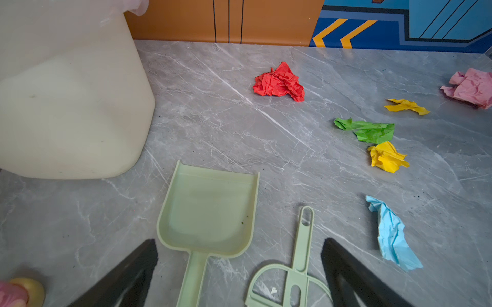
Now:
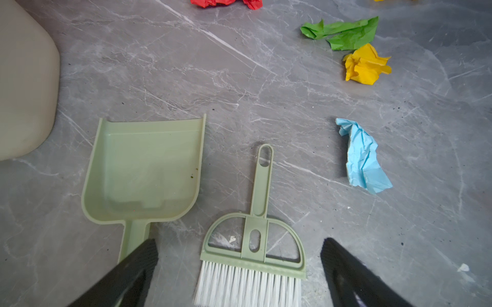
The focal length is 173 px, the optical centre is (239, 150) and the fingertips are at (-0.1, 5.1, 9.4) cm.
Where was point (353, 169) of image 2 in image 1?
[384, 244]
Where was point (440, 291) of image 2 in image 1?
out of view
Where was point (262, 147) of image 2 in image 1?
[304, 208]
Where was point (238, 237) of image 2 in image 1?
[280, 289]
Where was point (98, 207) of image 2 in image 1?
[166, 233]
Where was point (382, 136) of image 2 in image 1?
[406, 219]
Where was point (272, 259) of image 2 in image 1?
out of view
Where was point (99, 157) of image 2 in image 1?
[172, 190]
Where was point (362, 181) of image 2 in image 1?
[394, 256]
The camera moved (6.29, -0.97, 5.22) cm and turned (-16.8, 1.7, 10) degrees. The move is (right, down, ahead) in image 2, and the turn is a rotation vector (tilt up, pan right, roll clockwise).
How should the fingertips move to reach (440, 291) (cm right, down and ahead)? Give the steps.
Same point in image 1: out of view, so can't triangulate
Depth ≈ 17.8 cm
Right of the camera ≈ 20.7 cm
Down from the camera ≈ 13.6 cm
From the fingertips = (right, down, depth) - fingertips = (20.7, 13.6, 17.8) - (-0.1, 5.1, 9.4) = (20.8, 8.5, 8.4) cm
Is that point where the fingertips would close? no
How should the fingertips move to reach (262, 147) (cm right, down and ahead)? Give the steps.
Same point in image 1: (304, 208)
Lens distortion: small
With the camera's turn undone = (304, 208) rotated by (16.8, -1.7, -10) degrees = (300, 144)
Parallax in x = 300 - 262 = 38 px
Pixels from centre = 300 - 239 = 61 px
Depth = (focal length × move right - pixels from centre × move ahead) / parallax = (173 × 6.29 - 61 × 5.22) / 38 = (1088.17 - 318.42) / 38 = 769.75 / 38 = 20.3 cm
Right of the camera = (x - centre x) × depth / focal length = (262 - 239) × 20.3 / 173 = 2.7 cm
Down from the camera = (y - centre y) × depth / focal length = (147 - 150) × 20.3 / 173 = -0.4 cm
From the fingertips = (right, down, depth) - fingertips = (2.7, -0.4, 20.3) - (-0.1, 5.1, 9.4) = (2.8, -5.5, 10.9) cm
Is that point where the fingertips would close? no
